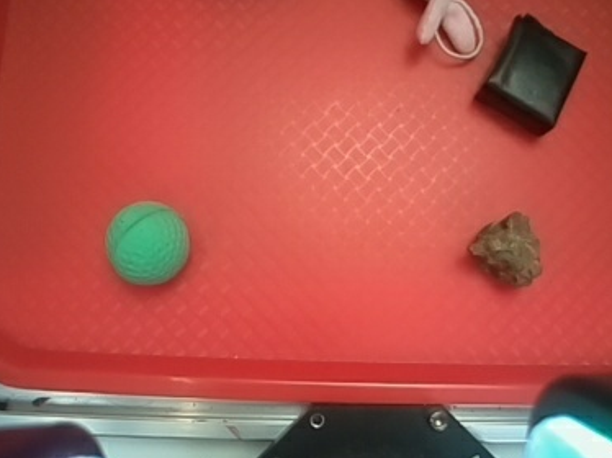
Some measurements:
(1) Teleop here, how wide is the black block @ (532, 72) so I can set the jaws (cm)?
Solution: Around 4.1 cm, I'd say.
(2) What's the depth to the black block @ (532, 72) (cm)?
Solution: 27.4 cm.
